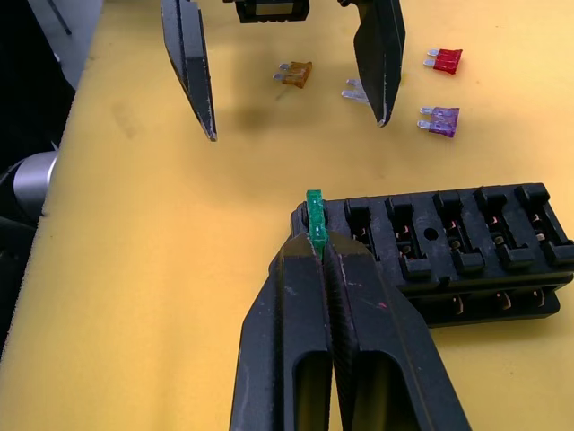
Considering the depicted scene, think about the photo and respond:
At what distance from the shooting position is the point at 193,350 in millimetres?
126

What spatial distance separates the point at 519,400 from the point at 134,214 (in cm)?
16.2

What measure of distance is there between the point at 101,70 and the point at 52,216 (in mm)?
101

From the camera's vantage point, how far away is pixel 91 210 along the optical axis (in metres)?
0.16

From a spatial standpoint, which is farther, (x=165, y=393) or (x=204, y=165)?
(x=204, y=165)

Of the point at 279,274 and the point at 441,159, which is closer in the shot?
the point at 279,274

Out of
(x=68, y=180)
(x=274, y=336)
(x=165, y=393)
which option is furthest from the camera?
(x=68, y=180)

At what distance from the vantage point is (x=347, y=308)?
0.07 m

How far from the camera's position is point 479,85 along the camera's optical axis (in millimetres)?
194

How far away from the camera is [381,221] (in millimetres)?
127

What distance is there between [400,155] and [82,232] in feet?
0.49

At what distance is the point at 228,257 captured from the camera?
14.4 centimetres

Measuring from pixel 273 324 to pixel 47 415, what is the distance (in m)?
0.10

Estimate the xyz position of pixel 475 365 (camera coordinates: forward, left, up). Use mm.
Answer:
(121, -67, -52)

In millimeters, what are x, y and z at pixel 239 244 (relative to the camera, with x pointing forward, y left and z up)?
(147, 18, -12)

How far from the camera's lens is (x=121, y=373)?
123 mm

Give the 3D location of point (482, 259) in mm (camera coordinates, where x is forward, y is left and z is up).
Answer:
(112, -65, -14)

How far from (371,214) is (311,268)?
0.198 ft

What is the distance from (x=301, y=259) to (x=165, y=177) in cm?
11.0

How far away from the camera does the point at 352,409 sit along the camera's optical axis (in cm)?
6.5

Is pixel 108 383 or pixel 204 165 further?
pixel 204 165

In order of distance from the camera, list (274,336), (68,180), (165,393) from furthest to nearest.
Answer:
(68,180), (165,393), (274,336)

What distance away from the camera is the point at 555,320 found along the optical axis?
128 mm
